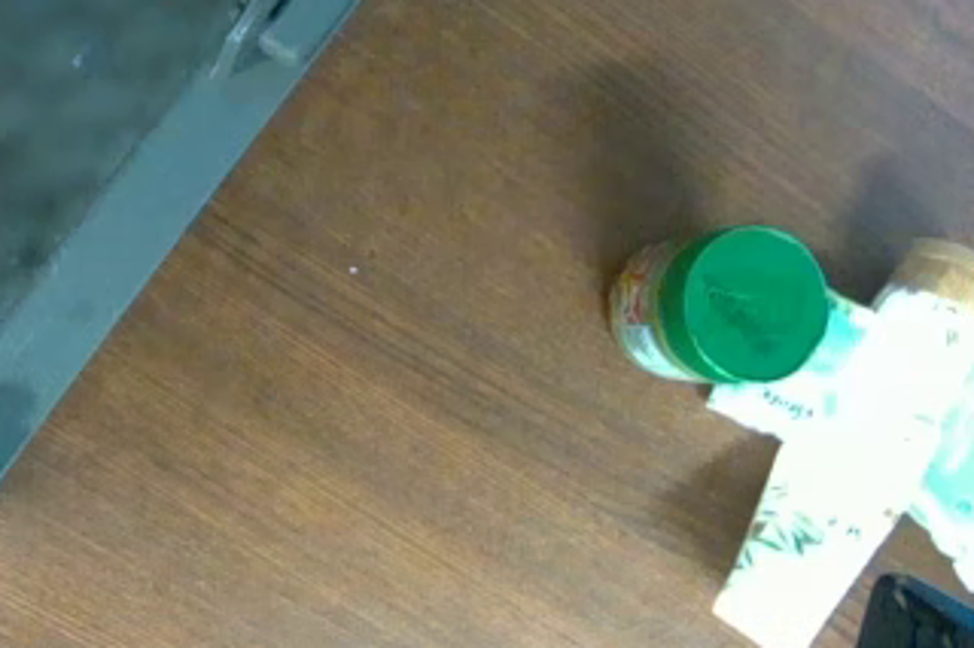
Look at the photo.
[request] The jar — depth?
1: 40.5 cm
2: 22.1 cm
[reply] 1
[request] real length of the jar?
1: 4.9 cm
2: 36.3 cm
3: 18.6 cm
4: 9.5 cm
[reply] 4
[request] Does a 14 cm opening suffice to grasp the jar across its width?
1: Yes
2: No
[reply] 1
